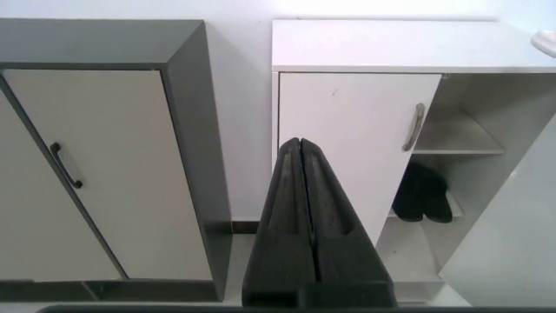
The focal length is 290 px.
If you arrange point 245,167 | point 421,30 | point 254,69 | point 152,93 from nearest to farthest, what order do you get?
point 152,93 → point 421,30 → point 254,69 → point 245,167

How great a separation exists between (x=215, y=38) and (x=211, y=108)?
18.2 cm

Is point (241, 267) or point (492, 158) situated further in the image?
point (241, 267)

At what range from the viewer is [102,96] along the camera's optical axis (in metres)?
0.510

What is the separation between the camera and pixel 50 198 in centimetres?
67.8

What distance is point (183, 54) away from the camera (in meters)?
0.565

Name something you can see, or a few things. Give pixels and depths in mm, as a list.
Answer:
- white cabinet (365, 43): 558 mm

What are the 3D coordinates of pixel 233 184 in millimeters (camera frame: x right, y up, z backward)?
(-160, -93, -1081)

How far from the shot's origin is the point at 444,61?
49.1cm

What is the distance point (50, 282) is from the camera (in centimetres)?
92.5

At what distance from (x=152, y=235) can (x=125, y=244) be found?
3.84 inches

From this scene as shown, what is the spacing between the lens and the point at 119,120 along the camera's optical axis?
540 mm

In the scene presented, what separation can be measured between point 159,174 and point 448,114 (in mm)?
788

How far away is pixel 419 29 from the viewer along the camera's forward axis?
2.170ft

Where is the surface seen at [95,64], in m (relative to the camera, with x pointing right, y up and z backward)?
(-0.299, 0.158, -0.476)

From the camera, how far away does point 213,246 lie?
0.861 meters

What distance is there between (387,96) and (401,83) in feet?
0.103

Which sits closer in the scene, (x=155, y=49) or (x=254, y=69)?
(x=155, y=49)
